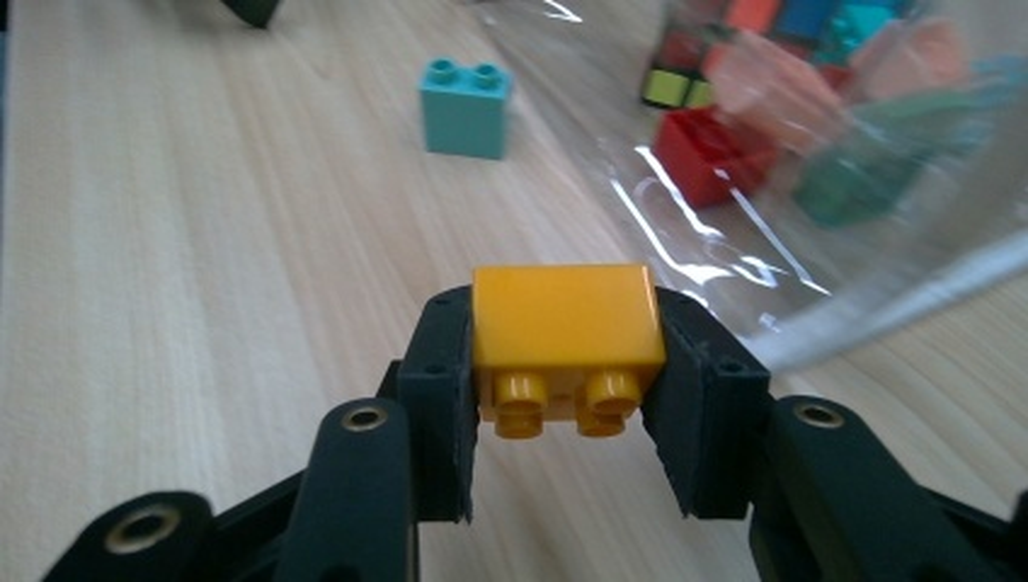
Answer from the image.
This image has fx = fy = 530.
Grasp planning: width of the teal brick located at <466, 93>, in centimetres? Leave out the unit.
3.0
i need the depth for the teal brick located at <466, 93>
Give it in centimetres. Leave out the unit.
18.7
